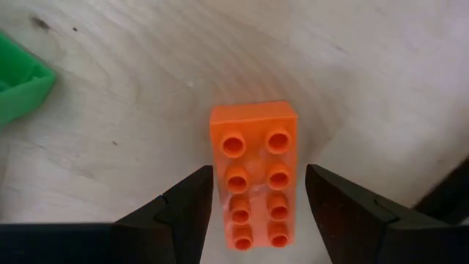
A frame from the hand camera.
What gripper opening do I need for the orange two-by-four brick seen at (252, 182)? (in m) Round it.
about 0.03m
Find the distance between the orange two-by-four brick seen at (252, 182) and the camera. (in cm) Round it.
about 10cm
